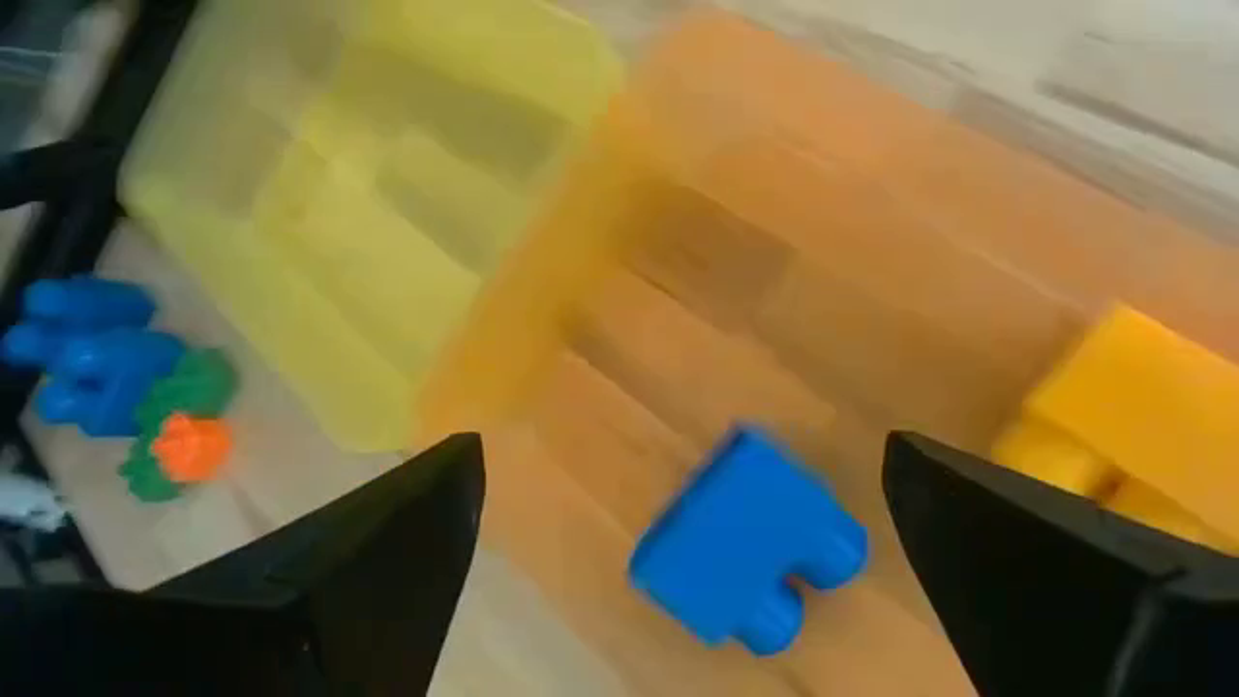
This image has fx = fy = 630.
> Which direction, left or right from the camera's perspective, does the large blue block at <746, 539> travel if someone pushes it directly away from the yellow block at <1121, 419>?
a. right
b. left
b. left
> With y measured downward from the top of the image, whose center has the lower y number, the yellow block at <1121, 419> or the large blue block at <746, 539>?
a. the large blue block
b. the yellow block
b. the yellow block
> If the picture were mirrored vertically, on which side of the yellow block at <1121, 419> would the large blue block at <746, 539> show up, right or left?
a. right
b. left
b. left
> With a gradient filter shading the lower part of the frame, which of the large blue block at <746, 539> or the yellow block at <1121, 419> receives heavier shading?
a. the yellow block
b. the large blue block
b. the large blue block
